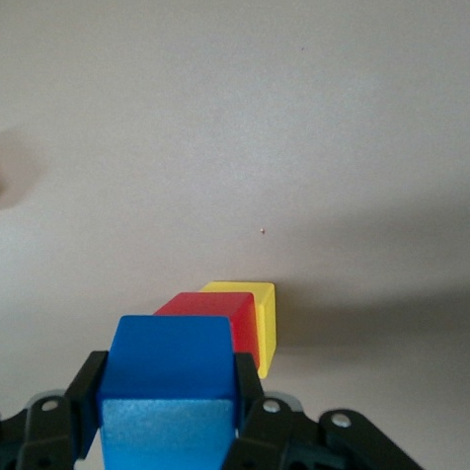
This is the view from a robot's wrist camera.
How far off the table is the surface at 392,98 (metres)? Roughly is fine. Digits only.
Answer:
0.00
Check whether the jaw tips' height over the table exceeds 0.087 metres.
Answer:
yes
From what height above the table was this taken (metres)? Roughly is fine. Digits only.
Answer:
0.27
